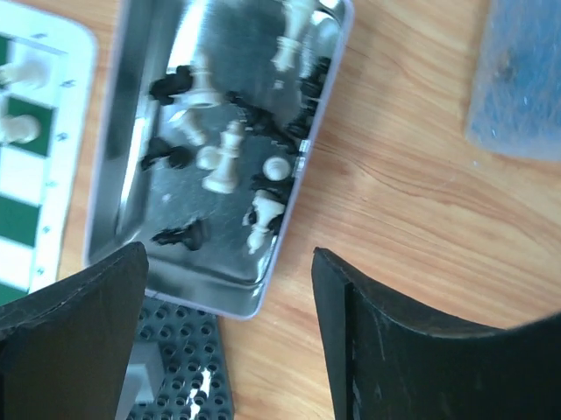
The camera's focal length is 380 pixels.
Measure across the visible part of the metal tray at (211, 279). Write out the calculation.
True size ≈ 12.6 cm
Opposite edges: (106, 110), (304, 163)
Size in the image = sqrt((304 - 106)^2 + (163 - 110)^2) = 205 px
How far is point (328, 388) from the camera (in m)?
0.298
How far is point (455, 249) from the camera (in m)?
0.259
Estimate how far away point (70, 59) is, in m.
0.251
